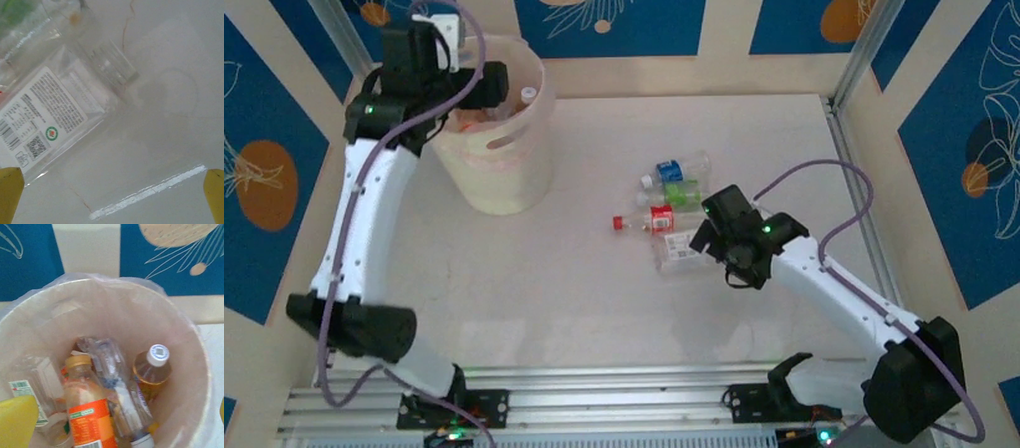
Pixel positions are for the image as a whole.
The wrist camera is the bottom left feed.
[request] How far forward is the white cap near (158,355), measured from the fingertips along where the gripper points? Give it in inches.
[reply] 6.5
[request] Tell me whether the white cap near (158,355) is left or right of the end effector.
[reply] right
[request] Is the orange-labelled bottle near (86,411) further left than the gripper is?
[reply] yes
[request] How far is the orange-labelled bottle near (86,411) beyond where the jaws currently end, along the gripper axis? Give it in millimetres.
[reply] 106
